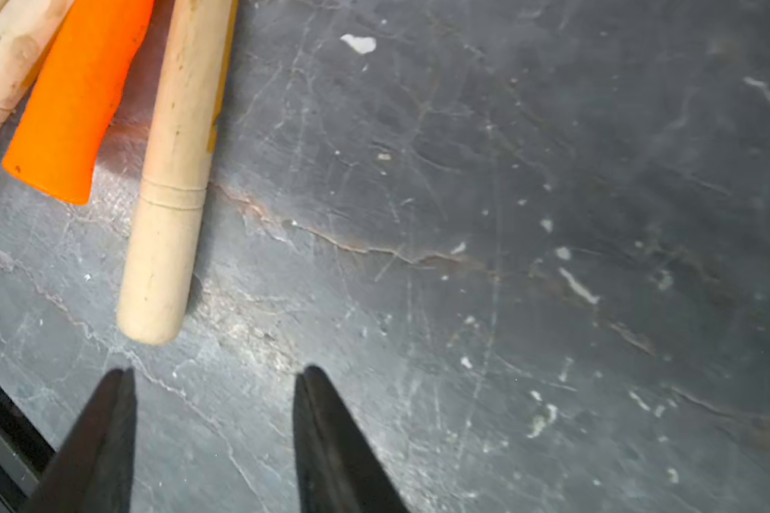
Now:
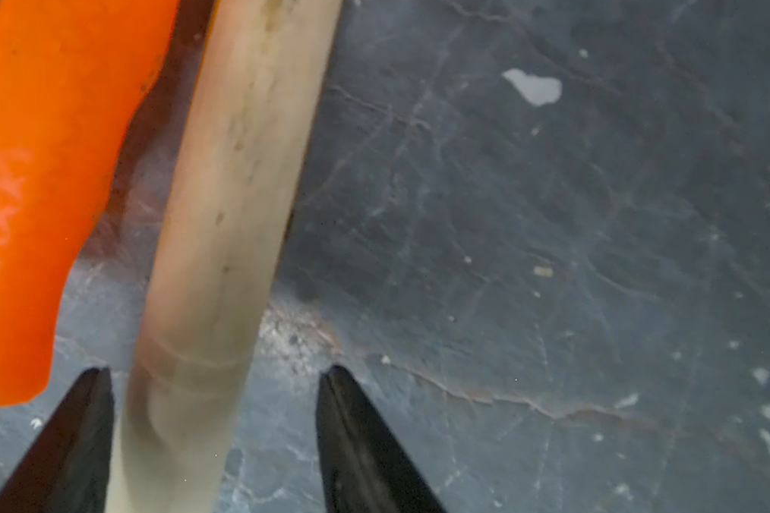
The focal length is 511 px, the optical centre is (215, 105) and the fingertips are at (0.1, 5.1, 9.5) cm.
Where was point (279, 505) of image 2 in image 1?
[238, 338]
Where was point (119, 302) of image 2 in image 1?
[136, 191]
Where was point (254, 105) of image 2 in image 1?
[187, 46]
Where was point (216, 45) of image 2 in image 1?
[173, 23]
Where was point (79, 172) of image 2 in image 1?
[104, 78]
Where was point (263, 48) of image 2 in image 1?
[190, 18]
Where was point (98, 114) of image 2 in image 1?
[113, 50]
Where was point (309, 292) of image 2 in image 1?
[244, 179]
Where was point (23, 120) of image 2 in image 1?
[79, 55]
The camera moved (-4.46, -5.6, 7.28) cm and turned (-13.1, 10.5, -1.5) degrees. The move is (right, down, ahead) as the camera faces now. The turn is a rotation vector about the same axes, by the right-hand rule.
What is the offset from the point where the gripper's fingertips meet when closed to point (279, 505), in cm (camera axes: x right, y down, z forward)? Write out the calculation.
Same point in image 1: (238, 338)
Lens distortion: small
Corrected for the turn = (238, 338) rotated by (13.1, -10.5, 1.5) degrees = (141, 209)
Disparity in y = 209 − 505 = -296 px
Pixels from centre = 209 − 105 = 104 px
Depth = (focal length × move down − pixels from centre × move ahead) ÷ disparity = (511 × (-5.6) − 104 × 7.28) ÷ (-296) = (-2861.6 − 757.12) ÷ (-296) = -3618.72 ÷ (-296) = 12.2 cm
Right of the camera ≈ 1.5 cm
Down from the camera ≈ 8.9 cm
From the fingertips = (right, down, depth) − fingertips = (1.5, 8.9, 12.2) − (0.1, 5.1, 9.5) = (1.4, 3.8, 2.7) cm
Between the fingers? no
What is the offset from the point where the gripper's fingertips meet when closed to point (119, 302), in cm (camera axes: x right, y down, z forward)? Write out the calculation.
Same point in image 1: (136, 191)
Lens distortion: small
Corrected for the turn = (136, 191) rotated by (13.1, -10.5, 1.5) degrees = (37, 71)
Disparity in y = 71 − 302 = -231 px
Pixels from centre = 71 − 105 = -34 px
Depth = (focal length × move down − pixels from centre × move ahead) ÷ disparity = (511 × (-5.6) − (-34) × 7.28) ÷ (-231) = (-2861.6 − (-247.52)) ÷ (-231) = -2614.08 ÷ (-231) = 11.3 cm
Right of the camera ≈ -2.1 cm
Down from the camera ≈ 4.1 cm
From the fingertips = (right, down, depth) − fingertips = (-2.1, 4.1, 11.3) − (0.1, 5.1, 9.5) = (-2.2, -1.0, 1.8) cm
Between the fingers? no
